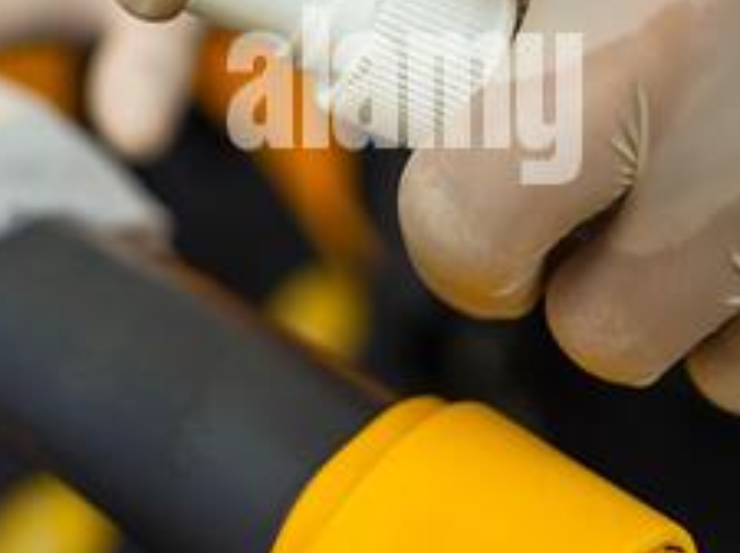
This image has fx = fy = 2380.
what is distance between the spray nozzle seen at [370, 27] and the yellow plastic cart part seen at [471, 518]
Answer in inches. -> About 2.5 in
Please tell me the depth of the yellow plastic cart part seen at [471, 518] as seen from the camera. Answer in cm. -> About 30.2 cm
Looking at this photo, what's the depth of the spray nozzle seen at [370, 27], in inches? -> About 11.8 in
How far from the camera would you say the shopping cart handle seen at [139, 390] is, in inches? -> About 13.4 in
